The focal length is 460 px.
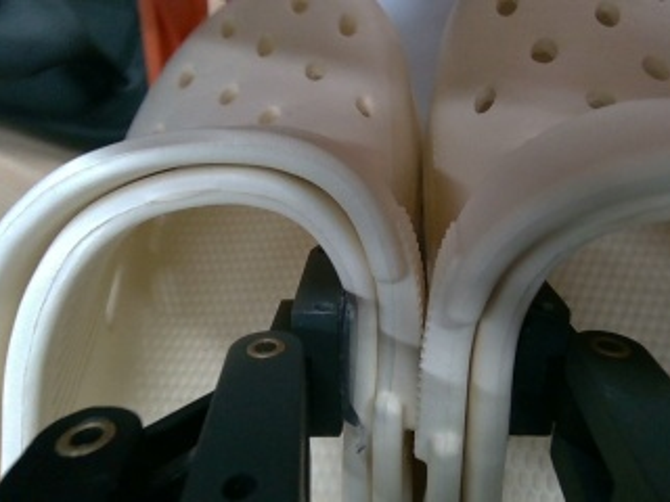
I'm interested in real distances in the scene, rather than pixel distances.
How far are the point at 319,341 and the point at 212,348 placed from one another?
0.100m

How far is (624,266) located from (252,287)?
0.421 feet

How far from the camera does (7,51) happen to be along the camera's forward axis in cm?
23.4

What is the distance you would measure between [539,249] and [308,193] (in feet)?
0.128

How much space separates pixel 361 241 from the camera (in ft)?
0.261

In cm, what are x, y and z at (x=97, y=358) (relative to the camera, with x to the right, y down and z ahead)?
(-6.9, 3.2, 13.9)

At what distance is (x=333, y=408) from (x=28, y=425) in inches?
2.56

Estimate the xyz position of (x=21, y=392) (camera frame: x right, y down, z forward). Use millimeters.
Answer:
(-62, 28, 96)

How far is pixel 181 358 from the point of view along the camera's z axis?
166mm

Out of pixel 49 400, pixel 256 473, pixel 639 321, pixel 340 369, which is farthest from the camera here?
pixel 639 321

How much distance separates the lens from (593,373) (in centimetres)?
6.5

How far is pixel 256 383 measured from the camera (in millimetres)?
68

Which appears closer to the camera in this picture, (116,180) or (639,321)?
(116,180)

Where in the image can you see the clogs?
(277, 126)

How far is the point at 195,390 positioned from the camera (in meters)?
0.158

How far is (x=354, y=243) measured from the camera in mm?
80

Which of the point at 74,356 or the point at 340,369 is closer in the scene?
the point at 340,369

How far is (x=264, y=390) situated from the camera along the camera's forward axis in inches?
2.62
